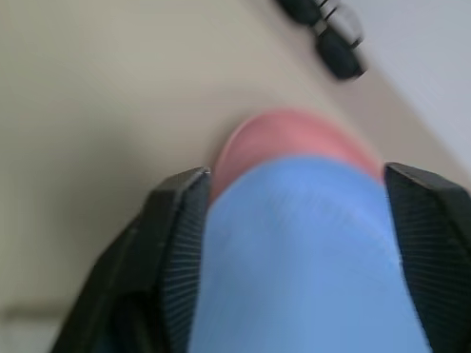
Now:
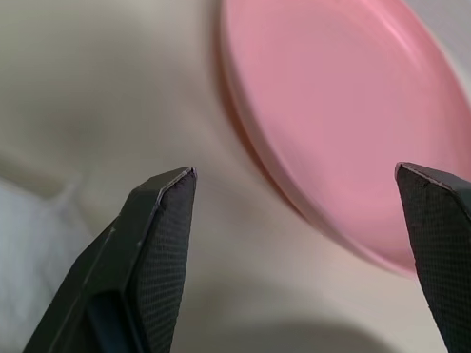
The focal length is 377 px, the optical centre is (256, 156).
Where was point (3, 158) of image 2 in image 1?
[24, 292]
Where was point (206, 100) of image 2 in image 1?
hidden
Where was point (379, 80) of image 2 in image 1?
hidden
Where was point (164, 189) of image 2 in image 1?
on the gripper
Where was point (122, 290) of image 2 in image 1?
on the gripper
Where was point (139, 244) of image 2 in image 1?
on the gripper
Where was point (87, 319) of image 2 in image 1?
on the gripper
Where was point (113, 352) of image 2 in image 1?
on the gripper
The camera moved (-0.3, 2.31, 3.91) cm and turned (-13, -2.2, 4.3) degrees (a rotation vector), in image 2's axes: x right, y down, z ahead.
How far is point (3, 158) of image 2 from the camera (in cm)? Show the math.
Same point in image 1: (24, 292)
Lens distortion: small
Without the rotation = (24, 292) rotated by (13, 2.2, -4.3) degrees = (63, 214)
Parallax in x = 63 - 3 = 60 px
Pixels from centre = 63 - 256 = -193 px
Depth = (focal length * move right - pixels from centre * move ahead) / parallax = (377 * (-0.3) - (-193) * 3.91) / 60 = (-113.1 - (-754.63)) / 60 = 641.53 / 60 = 10.7 cm
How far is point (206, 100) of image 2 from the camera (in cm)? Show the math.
Same point in image 1: hidden, so can't triangulate
Depth ~ 16.9 cm
